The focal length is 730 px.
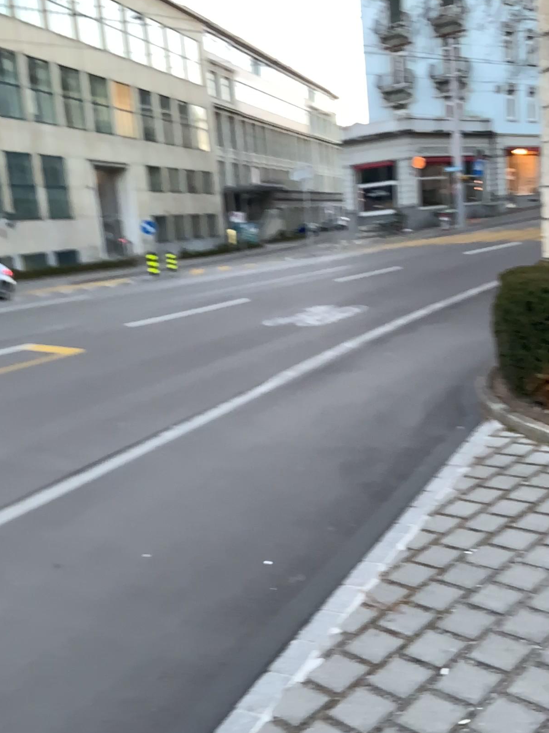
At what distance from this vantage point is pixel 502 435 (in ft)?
15.0

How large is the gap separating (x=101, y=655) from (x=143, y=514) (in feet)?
4.62

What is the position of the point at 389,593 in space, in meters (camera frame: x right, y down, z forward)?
(0.46, 0.91, 2.95)

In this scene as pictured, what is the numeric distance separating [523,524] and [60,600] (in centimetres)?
211

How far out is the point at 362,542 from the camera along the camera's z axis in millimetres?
3445

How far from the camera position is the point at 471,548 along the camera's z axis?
321cm

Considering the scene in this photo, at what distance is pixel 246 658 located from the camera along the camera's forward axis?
2.64 metres

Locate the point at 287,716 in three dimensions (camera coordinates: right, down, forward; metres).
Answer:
(0.04, 1.10, 2.30)

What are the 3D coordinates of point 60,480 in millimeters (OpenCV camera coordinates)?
(-1454, 776, 5009)

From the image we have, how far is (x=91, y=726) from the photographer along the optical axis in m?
2.37

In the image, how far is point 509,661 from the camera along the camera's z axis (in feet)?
7.84

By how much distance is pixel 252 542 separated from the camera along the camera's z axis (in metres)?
3.60

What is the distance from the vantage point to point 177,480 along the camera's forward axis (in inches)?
183

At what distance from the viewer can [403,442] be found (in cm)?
472

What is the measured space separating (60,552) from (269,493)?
3.83 feet

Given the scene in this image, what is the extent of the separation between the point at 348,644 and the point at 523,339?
266 centimetres
